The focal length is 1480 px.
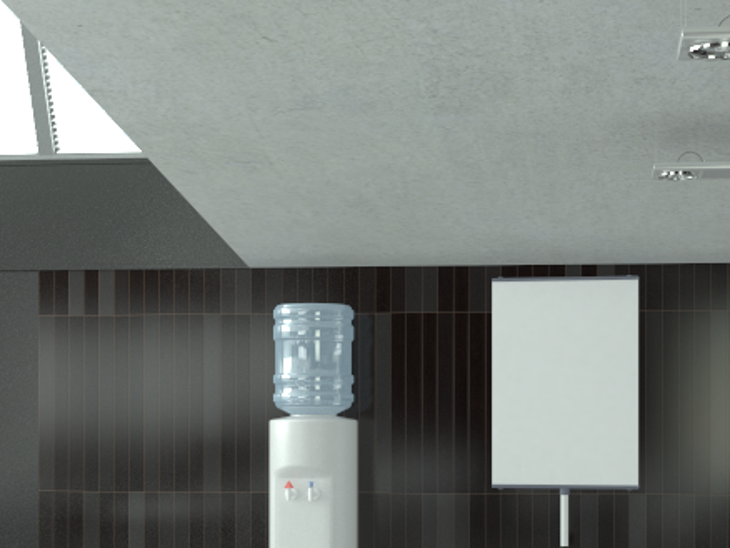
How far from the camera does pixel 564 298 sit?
6668mm

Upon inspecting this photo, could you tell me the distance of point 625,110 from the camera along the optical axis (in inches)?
200

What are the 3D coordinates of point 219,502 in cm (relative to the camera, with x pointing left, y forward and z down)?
(72, 724, 112)

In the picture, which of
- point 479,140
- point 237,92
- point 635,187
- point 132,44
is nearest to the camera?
point 132,44

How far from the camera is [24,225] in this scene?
7536 mm

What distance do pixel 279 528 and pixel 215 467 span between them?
24.8 inches

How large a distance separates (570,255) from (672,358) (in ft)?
2.28

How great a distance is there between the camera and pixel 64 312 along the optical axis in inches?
293

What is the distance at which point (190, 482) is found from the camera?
7.27 m

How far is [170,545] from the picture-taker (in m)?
7.26

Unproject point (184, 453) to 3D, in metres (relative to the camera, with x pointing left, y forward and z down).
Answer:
(0.89, 7.28, 0.89)

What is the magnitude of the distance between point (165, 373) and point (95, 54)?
2807 millimetres

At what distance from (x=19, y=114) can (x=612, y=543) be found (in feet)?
11.8

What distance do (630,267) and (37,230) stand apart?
294 cm

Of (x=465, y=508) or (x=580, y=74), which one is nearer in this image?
(x=580, y=74)

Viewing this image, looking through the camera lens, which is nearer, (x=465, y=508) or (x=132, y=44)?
(x=132, y=44)

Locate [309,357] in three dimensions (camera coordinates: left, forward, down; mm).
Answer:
(254, 6773, 383)

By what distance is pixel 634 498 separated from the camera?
6919mm

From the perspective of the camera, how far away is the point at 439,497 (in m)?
7.07

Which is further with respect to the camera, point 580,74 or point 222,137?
point 222,137

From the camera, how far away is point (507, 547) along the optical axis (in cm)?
699

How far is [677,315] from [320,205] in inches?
73.6

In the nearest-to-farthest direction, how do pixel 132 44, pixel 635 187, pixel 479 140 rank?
1. pixel 132 44
2. pixel 479 140
3. pixel 635 187
